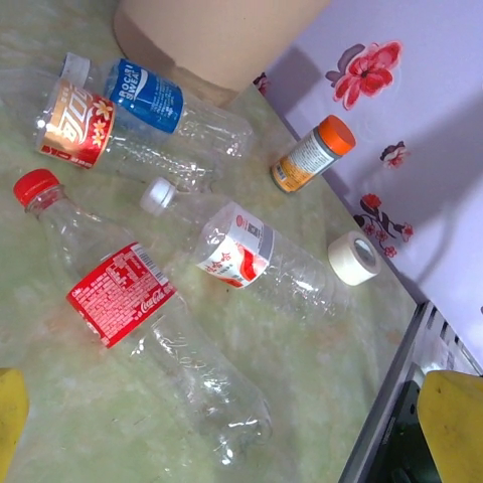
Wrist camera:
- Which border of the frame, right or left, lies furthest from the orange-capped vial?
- left
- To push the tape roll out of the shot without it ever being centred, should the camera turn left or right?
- left
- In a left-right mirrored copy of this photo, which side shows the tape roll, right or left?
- left
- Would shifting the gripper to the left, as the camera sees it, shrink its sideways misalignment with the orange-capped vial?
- no
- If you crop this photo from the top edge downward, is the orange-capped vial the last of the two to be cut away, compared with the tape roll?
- no
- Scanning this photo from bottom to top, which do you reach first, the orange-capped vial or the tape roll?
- the tape roll
